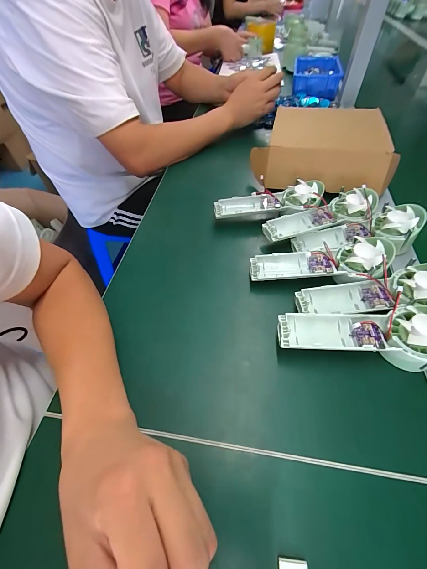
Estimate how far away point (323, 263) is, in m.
0.341
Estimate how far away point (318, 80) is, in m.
0.790
